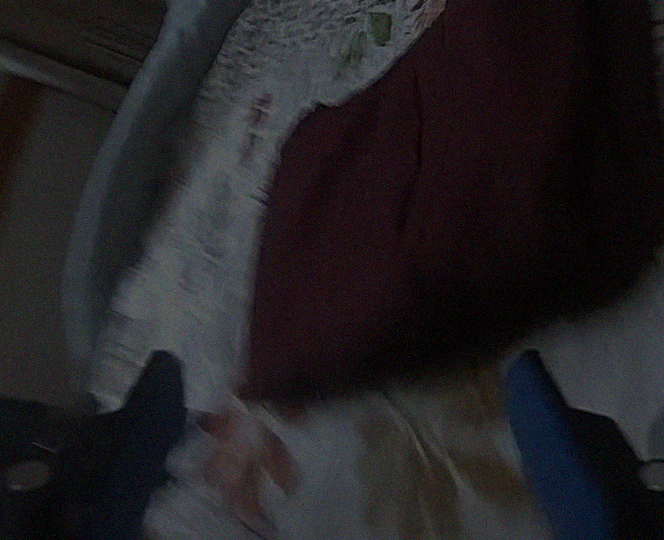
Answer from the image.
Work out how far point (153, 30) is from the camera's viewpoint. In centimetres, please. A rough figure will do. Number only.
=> 153
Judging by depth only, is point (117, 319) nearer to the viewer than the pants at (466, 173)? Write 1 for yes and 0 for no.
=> 0
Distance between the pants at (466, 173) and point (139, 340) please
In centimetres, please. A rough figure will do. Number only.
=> 75
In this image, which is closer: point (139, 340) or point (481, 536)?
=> point (481, 536)
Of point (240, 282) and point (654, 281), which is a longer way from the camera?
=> point (240, 282)
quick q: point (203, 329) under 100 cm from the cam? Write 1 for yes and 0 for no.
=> 1
